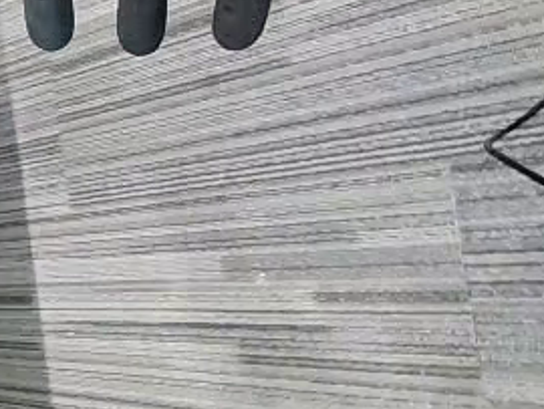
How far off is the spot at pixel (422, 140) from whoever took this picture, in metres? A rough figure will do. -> Somewhere near 0.66 metres.
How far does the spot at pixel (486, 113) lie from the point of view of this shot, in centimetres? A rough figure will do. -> 64 centimetres from the camera.
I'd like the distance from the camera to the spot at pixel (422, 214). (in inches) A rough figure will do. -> Looks like 26 inches.
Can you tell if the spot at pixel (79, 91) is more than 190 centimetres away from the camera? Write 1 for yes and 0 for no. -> 0
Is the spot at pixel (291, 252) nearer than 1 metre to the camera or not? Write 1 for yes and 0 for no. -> 1
